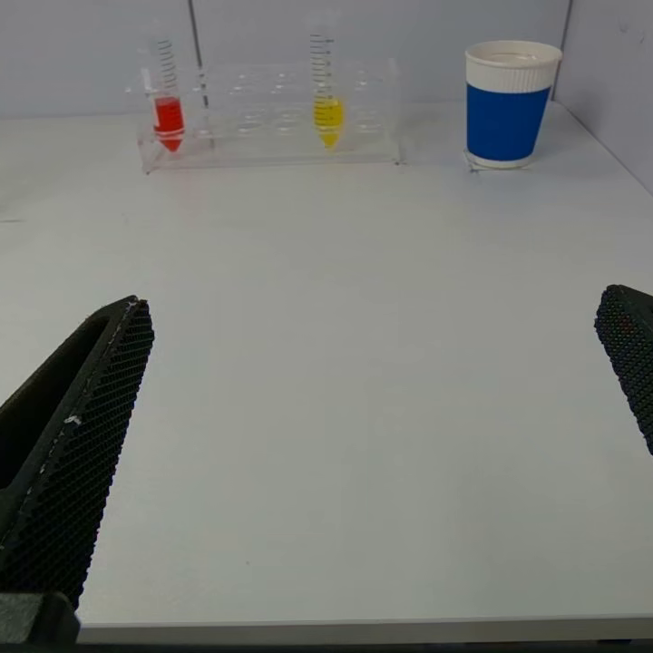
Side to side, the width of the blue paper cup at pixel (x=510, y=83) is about 0.063 m.
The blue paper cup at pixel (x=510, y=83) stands 0.091 m high.
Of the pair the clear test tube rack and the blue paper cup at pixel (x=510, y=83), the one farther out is the clear test tube rack.
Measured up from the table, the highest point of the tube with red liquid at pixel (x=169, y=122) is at 0.106 m.
